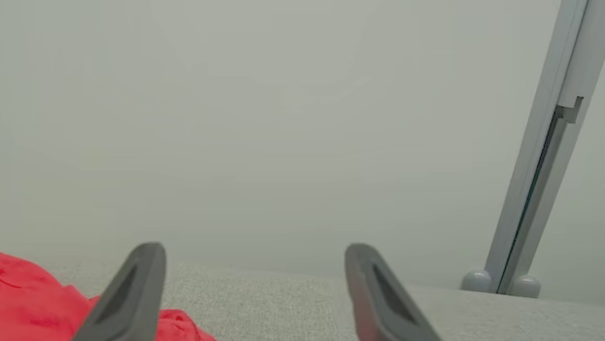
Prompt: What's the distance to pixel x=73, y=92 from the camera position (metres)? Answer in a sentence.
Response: The camera sees pixel x=73, y=92 at a depth of 0.668 metres.

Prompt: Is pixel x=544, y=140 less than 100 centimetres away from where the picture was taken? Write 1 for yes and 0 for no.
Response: 1

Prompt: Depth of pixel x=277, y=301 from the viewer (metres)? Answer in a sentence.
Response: From where the picture was taken, pixel x=277, y=301 is about 0.374 metres away.

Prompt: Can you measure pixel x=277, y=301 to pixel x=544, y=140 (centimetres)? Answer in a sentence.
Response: From pixel x=277, y=301 to pixel x=544, y=140 it is 46.5 centimetres.

